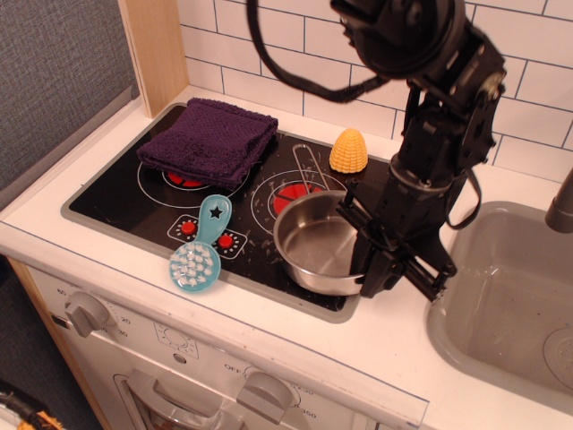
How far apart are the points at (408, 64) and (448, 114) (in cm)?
11.3
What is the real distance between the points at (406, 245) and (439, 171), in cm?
5.6
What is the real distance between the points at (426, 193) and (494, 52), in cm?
9.6
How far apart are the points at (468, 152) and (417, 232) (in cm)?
7.0
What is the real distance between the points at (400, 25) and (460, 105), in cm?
8.9
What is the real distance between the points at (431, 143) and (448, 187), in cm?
4.4
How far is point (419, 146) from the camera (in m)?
0.324
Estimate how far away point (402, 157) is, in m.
0.337
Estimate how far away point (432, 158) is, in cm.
31.9
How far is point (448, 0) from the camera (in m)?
0.218
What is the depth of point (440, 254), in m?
0.352
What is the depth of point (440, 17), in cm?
21.5
